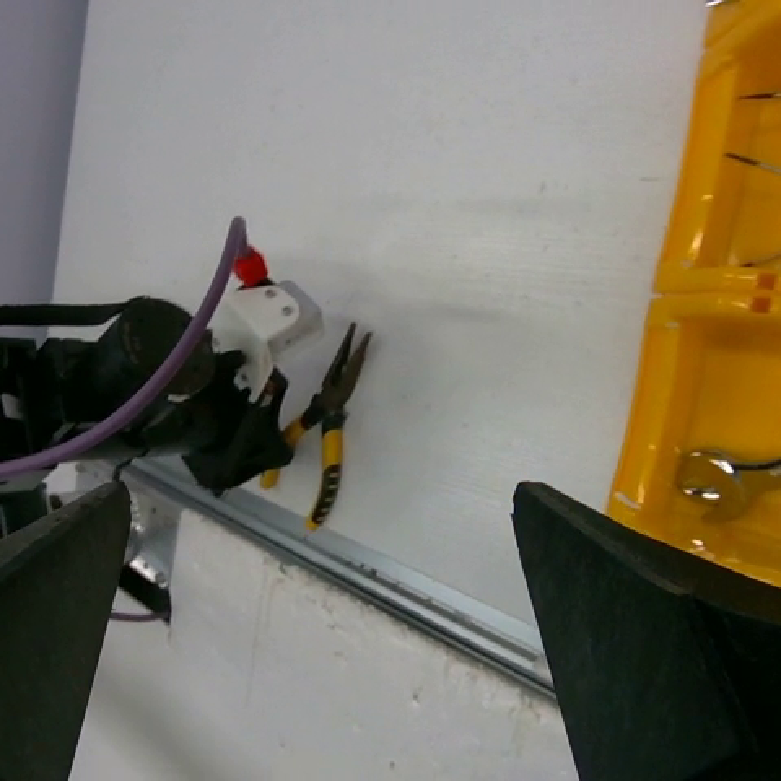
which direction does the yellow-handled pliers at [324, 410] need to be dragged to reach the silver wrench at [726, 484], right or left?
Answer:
right
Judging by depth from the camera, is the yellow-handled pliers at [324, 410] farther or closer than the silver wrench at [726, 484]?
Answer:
farther
